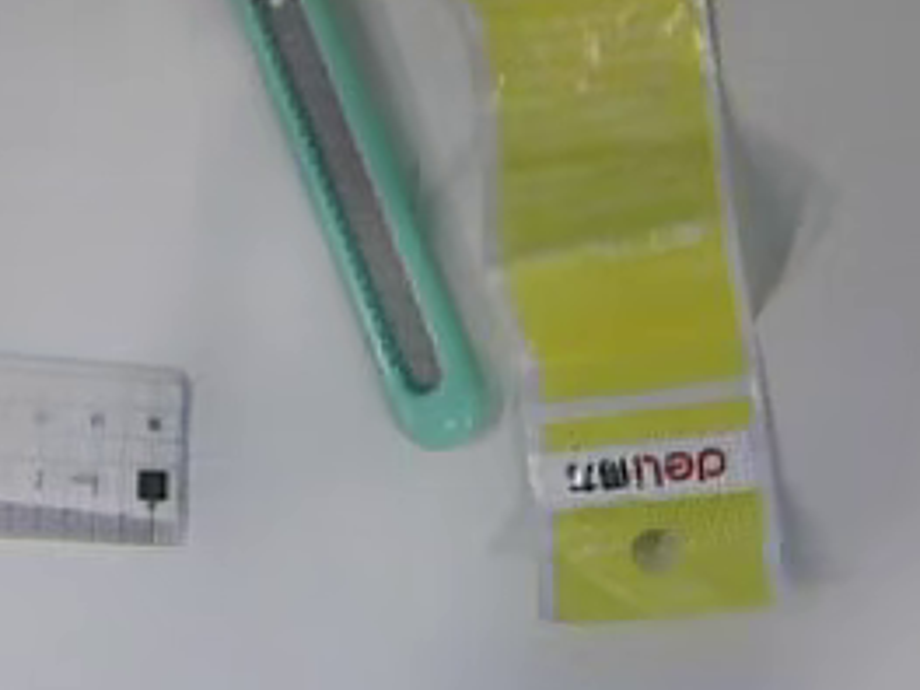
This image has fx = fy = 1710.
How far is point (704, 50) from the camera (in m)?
0.267
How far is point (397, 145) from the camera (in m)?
0.283
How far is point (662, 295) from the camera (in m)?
0.263
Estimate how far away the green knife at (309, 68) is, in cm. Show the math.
Actual span ≈ 1.5 cm
Opposite edges: (266, 86), (354, 51)
Span in pixels = √((354 - 266)² + (86 - 51)²) = 95 px
Depth = focal length × actual span / span in pixels = 1710 × 1.5 / 95 = 27.0 cm
